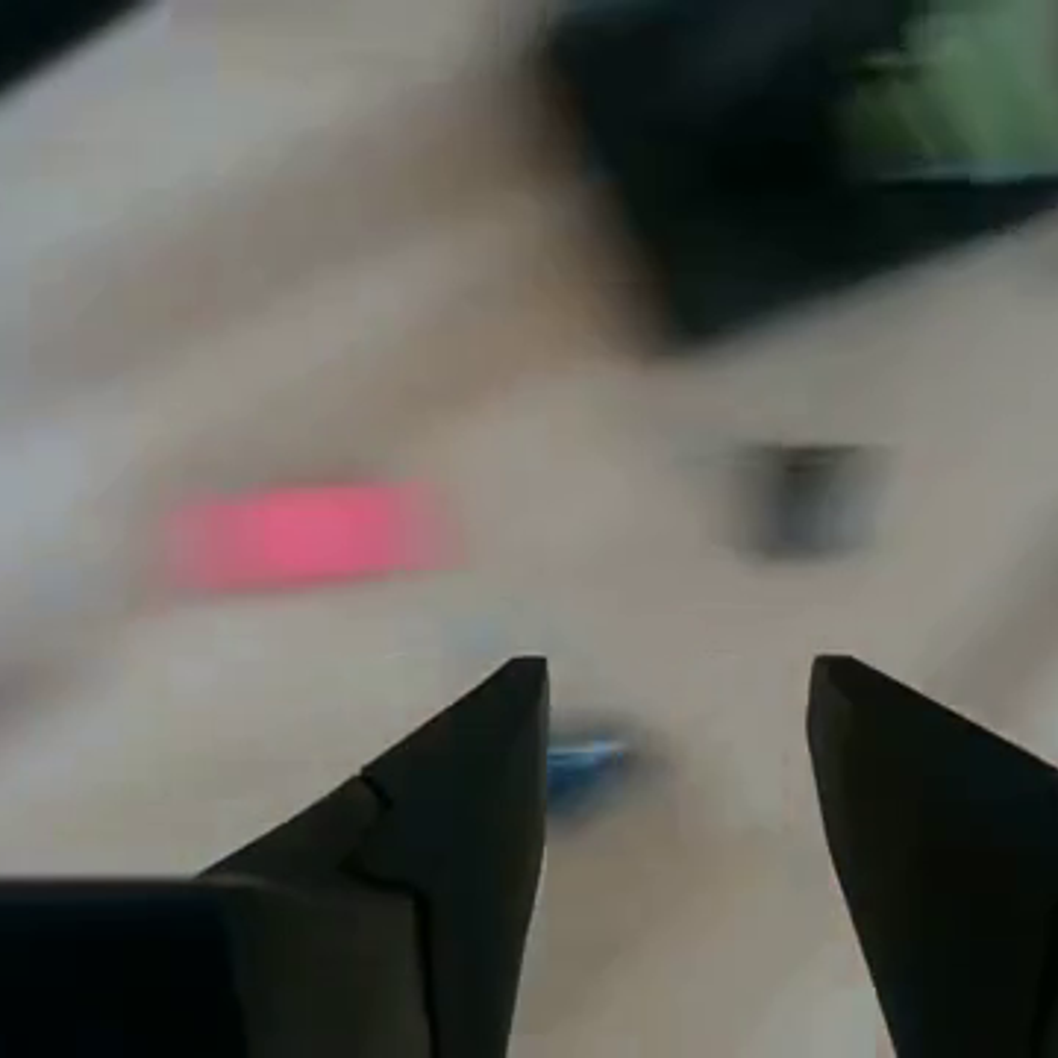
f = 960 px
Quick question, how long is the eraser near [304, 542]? Approximately 0.059 m
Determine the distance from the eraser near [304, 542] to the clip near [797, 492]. Approximately 0.139 m
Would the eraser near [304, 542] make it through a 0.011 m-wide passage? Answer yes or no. No
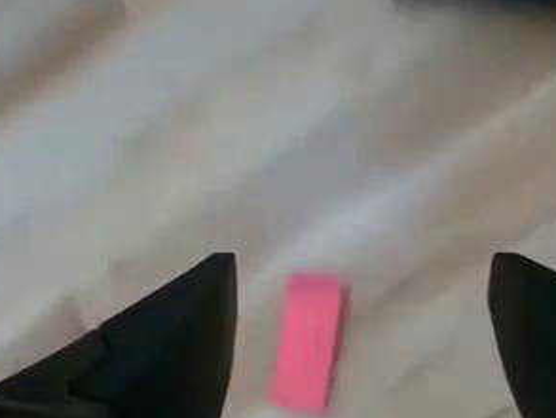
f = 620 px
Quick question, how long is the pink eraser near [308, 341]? Approximately 0.050 m
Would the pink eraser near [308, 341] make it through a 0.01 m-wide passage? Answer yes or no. No
